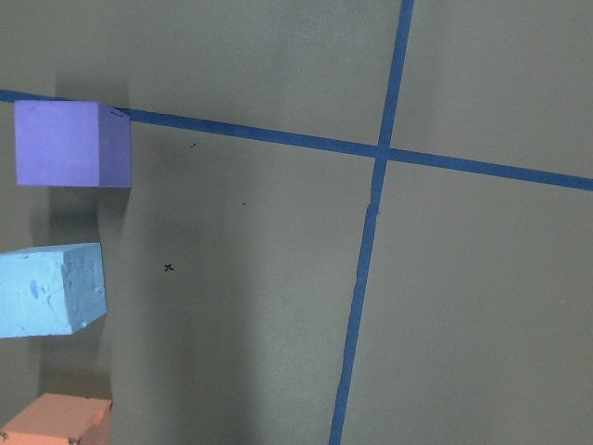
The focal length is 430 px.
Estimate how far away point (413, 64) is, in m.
0.36
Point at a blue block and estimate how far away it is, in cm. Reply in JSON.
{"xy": [51, 289], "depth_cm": 30.2}
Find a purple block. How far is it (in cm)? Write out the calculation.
Position in the image: (69, 144)
Edge pixels: (72, 101), (72, 186)
Span in the image = 186 - 101 = 85 px
Actual span ≈ 6.0 cm
Distance from the camera = focal length × actual span / span in the image = 430 × 6.0 / 85 = 30.4 cm
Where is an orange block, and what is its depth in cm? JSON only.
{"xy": [56, 419], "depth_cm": 33.1}
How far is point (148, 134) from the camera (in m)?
0.36
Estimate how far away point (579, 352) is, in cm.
37.9
